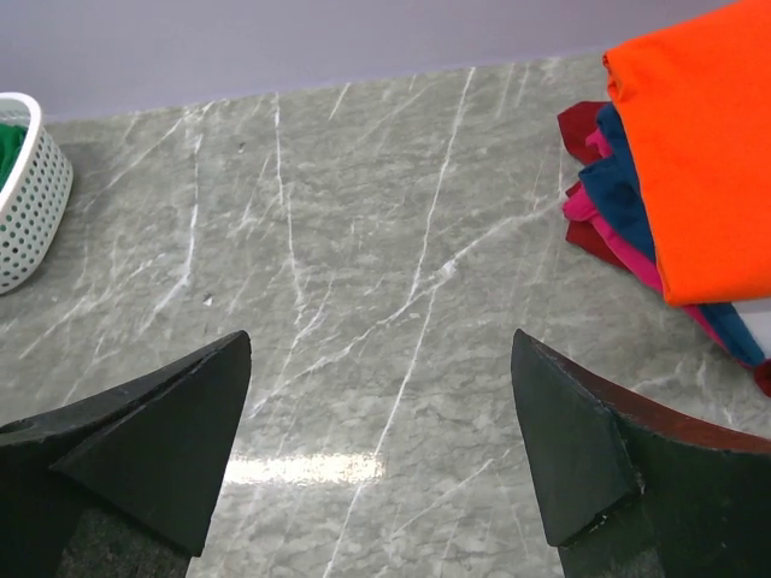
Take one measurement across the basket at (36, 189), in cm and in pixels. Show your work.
Real size ≈ 17.8 cm
Opposite edges: (36, 102), (36, 269)
Apparent size = 269 − 102 = 167 px
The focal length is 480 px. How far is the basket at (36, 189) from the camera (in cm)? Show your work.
Depth = focal length × real size / apparent size = 480 × 17.8 / 167 = 51.2 cm
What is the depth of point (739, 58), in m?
0.306
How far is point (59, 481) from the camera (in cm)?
6.7
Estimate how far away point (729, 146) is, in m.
0.300
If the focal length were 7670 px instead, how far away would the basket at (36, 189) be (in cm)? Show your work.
Depth = focal length × real size / apparent size = 7670 × 17.8 / 167 = 817.5 cm
